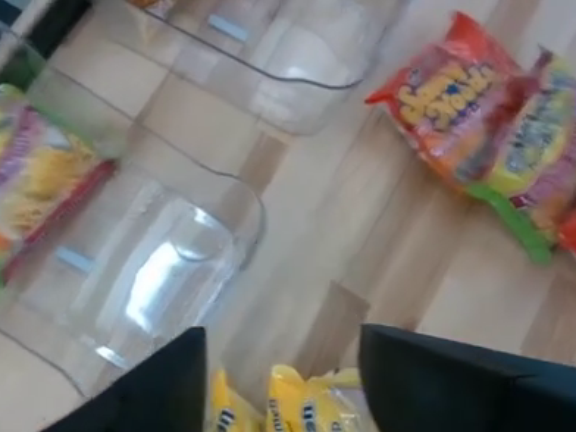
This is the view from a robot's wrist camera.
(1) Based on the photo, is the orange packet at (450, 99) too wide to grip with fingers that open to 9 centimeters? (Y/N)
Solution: Y.
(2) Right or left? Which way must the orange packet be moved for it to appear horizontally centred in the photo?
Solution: left
